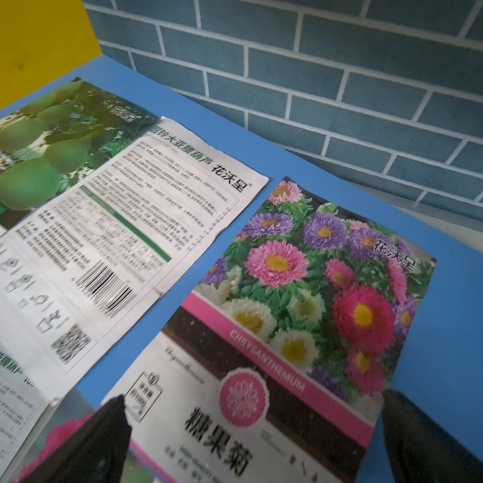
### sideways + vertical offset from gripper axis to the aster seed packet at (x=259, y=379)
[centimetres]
Right 0.5 cm and down 3.0 cm.

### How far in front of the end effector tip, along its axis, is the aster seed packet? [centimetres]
3.5 cm.

